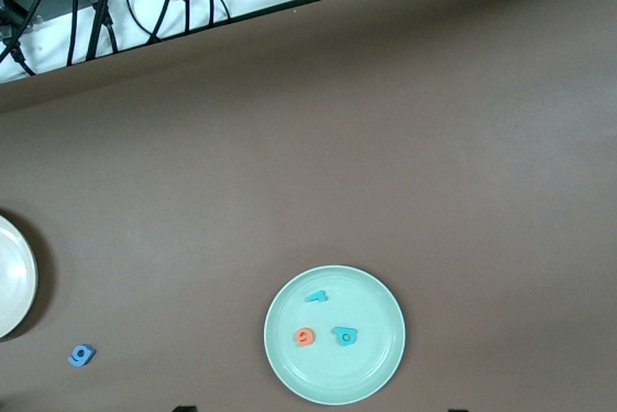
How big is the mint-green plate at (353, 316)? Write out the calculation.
Actual size ≈ 19.8 cm
Edge pixels: (264, 335), (404, 335)
Size in the image = 404 − 264 = 140 px
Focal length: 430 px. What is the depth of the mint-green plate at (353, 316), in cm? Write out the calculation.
Distance = focal length × actual size ÷ size in the image = 430 × 19.8 ÷ 140 = 60.8 cm
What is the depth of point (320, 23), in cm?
61.0
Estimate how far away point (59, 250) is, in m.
0.615
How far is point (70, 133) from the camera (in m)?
0.610
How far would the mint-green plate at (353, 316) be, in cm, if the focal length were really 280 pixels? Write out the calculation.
Distance = focal length × actual size ÷ size in the image = 280 × 19.8 ÷ 140 = 39.6 cm
